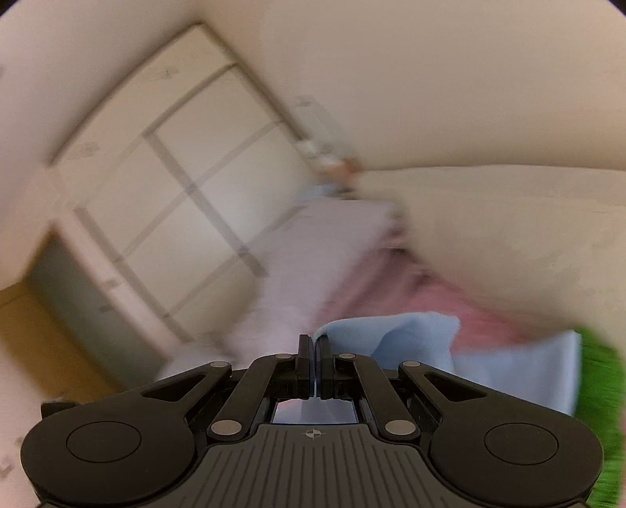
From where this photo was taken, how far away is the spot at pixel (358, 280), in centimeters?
Its depth is about 85.8 centimeters.
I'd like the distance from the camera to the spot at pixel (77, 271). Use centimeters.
Around 254.2 centimeters.
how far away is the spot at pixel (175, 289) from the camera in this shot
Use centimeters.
About 215.8 centimeters from the camera.
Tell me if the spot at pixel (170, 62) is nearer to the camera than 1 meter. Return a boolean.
False
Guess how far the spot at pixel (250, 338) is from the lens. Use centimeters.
I'd estimate 107.5 centimeters.
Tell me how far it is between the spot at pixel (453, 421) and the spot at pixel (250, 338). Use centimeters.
About 109.1 centimeters apart.
